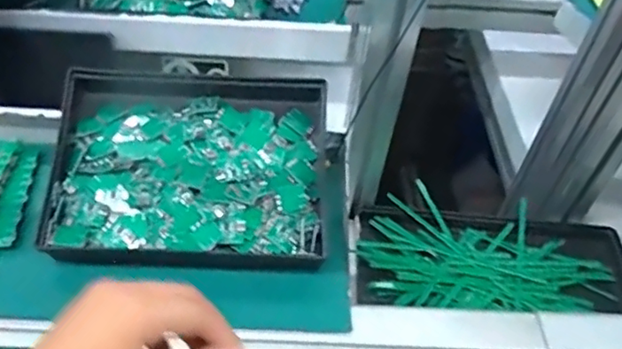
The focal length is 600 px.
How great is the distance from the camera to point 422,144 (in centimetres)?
148.5

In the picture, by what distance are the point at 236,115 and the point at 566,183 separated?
0.369 m

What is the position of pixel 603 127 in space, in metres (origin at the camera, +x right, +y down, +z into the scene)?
(0.283, -0.045, 0.597)

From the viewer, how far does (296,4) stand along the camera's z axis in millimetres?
763

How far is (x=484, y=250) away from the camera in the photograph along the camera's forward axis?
25.47 inches

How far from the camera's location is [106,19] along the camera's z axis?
63.5 cm

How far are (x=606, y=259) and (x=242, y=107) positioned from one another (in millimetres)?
437

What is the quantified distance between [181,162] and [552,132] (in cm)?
45.6

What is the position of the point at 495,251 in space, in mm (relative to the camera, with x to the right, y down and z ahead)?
(195, 81, 643)

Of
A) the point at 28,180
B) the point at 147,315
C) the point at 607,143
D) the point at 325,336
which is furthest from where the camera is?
the point at 607,143

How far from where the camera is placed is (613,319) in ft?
1.608

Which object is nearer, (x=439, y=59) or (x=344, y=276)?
(x=344, y=276)

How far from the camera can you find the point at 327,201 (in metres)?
0.502

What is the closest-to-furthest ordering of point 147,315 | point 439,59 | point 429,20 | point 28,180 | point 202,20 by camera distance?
point 147,315
point 28,180
point 202,20
point 429,20
point 439,59

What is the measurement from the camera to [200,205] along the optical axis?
0.476 metres

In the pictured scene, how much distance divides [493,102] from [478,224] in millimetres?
305

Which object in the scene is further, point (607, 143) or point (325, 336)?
point (607, 143)

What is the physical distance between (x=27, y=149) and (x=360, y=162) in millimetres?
316

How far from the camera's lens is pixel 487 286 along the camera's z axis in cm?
60.6

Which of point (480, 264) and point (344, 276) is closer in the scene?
point (344, 276)

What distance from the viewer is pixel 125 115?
1.742 feet

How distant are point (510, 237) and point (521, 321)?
198 millimetres

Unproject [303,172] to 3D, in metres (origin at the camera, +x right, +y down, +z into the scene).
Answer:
(-0.007, -0.002, 0.513)
